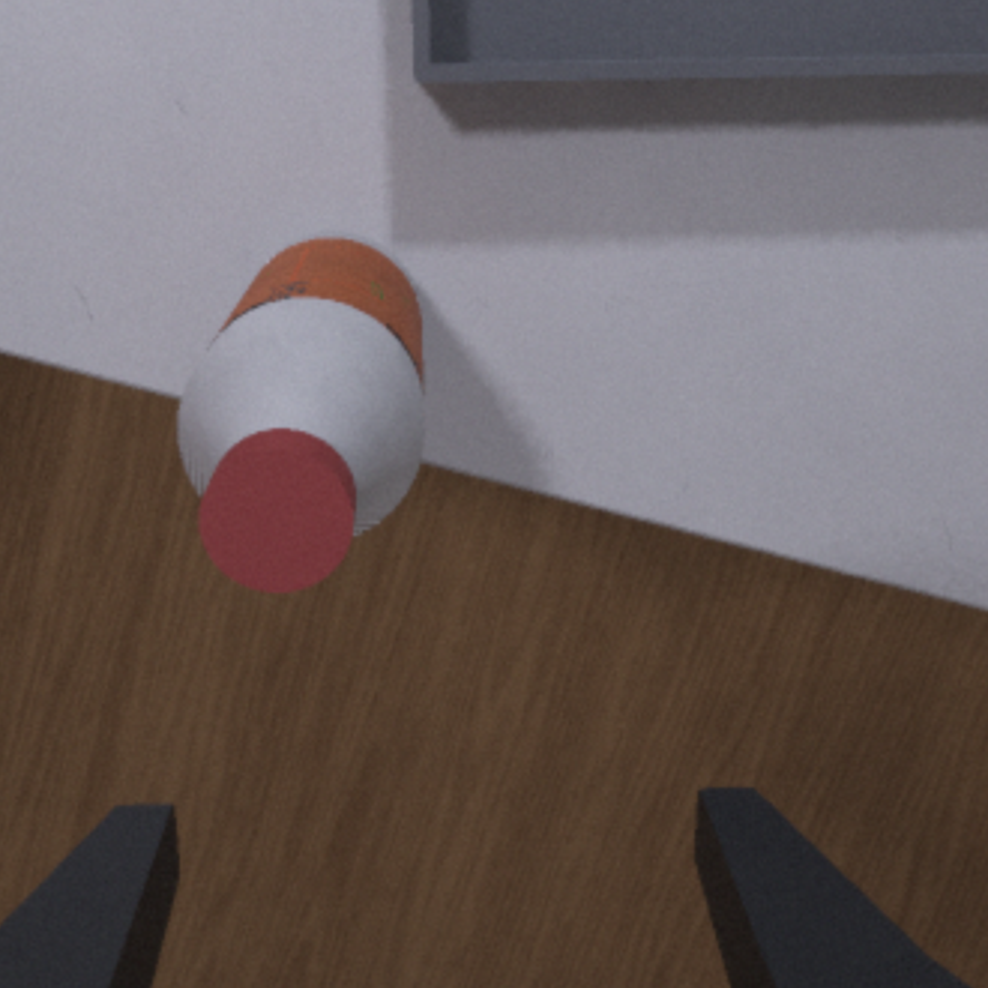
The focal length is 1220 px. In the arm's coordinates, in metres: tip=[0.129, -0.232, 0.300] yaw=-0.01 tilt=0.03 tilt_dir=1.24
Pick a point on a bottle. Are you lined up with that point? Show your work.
Bottle: pixel (306, 408)
Going straight down, the gripper lands at: (423, 336)
Error right in the picture: about -0.025 m
Error up in the picture: about 0.023 m, after correcting for the viewing angle (in raw pixels, the point is below the landing spot)
Picture right, in the arm's axes = (cos(yaw), sin(yaw)) = (cos(-0.01), sin(-0.01)) = (1.000, -0.010)
Picture up, in the arm's axes = (-sin(yaw), cos(yaw)) = (0.010, 1.000)
Move = error right * picture right + error up * picture up = -0.025 * (1.000, -0.010) + 0.023 * (0.010, 1.000) = (-0.025, 0.023) m
New position = tip + move = (0.129, -0.232) + (-0.025, 0.023) = (0.104, -0.209) m
Distance to move = sqrt((-0.025)^2 + 0.023^2) = 0.034 m
Lined up (within 0.02 m)? 0.034 >= 0.02, so no
